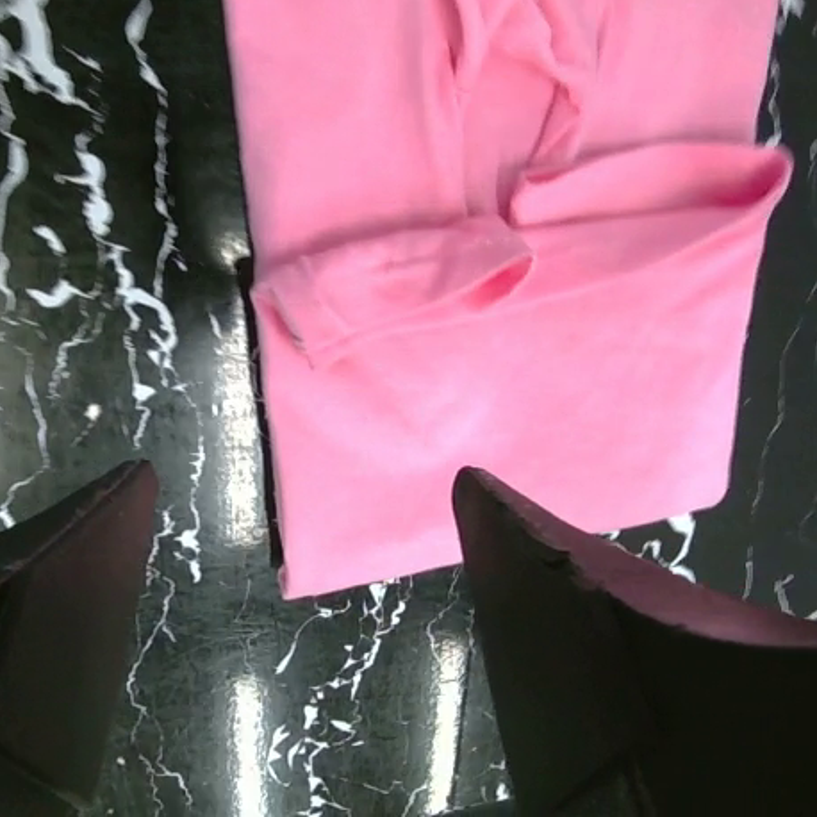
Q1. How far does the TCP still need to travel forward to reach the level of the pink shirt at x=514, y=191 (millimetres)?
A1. 163

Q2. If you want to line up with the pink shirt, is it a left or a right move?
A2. right

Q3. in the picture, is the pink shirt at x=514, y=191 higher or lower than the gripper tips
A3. higher

